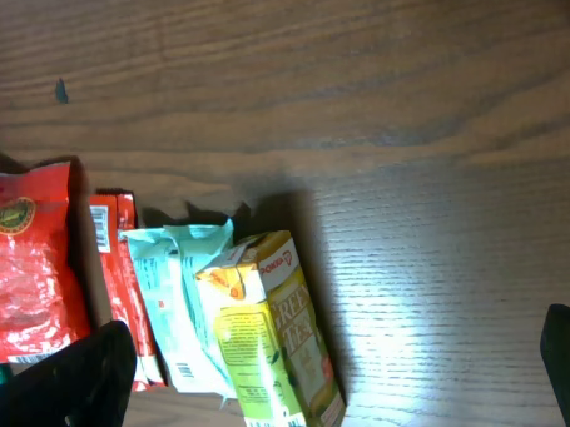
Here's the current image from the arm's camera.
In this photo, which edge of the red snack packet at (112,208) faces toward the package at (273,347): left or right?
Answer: right
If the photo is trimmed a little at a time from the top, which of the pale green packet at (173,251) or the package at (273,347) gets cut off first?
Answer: the pale green packet
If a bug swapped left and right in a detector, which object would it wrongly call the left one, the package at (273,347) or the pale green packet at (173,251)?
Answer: the package
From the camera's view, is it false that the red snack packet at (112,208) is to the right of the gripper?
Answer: yes
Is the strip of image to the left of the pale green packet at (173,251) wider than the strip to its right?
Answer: no
